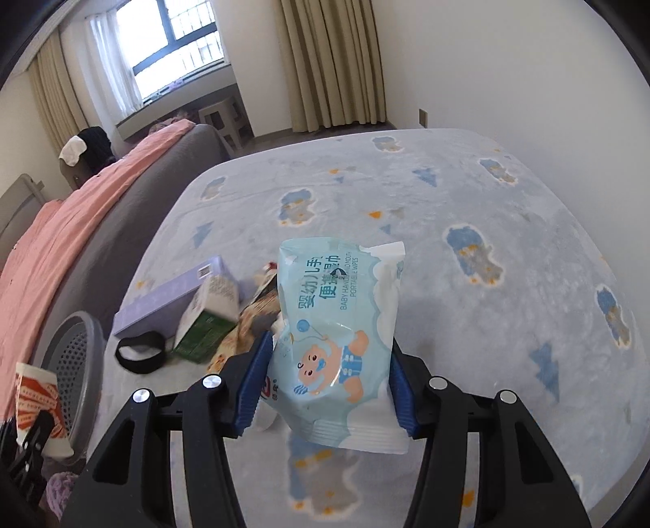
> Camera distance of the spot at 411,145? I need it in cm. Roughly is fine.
41 centimeters or so.
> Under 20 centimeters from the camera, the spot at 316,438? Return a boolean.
True
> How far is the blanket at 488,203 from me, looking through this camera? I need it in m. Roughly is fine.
Maybe 0.28 meters.
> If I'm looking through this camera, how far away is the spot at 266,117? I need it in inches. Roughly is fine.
About 66 inches from the camera.
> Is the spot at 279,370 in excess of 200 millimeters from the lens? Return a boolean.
False
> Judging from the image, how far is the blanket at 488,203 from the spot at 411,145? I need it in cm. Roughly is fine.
21 centimeters or so.
